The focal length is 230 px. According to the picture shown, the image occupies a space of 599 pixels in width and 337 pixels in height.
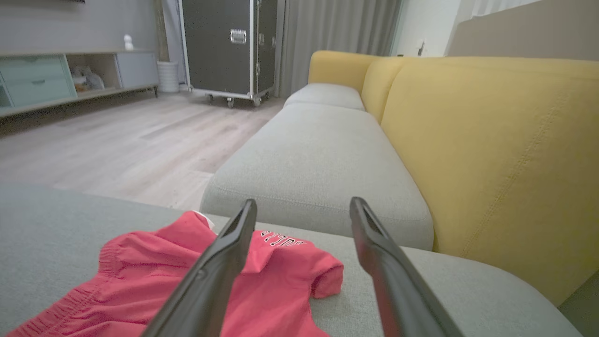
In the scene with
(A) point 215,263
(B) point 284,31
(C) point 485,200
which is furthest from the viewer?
(B) point 284,31

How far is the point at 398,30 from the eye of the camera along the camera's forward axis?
2616 millimetres

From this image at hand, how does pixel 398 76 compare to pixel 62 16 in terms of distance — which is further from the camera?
pixel 62 16

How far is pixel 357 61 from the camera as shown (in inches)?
90.37

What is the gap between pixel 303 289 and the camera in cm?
24.8

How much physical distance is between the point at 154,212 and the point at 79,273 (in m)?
0.142

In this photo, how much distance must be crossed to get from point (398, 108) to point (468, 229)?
77.8 cm

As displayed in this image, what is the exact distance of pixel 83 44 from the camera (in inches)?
78.45

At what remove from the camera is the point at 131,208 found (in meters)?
0.386

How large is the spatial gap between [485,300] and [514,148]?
0.859 ft

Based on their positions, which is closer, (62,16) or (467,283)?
(467,283)

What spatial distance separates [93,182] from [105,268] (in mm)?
1170

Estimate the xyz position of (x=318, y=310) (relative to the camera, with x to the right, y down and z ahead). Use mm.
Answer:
(21, 135, 253)

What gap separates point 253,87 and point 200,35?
669mm

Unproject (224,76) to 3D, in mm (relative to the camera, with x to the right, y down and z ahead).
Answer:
(-759, -1120, 2317)

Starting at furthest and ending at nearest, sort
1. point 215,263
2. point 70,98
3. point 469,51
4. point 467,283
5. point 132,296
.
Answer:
point 70,98 → point 469,51 → point 467,283 → point 132,296 → point 215,263

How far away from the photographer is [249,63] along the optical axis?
7.325 feet

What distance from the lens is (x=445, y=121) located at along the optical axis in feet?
2.010

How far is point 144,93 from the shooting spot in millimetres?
2706

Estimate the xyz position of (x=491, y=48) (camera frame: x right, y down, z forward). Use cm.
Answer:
(82.0, -59.7, 95.2)

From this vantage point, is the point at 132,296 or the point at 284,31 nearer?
the point at 132,296

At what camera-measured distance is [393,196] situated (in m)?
0.555

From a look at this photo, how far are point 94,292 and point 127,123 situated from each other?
6.772 ft
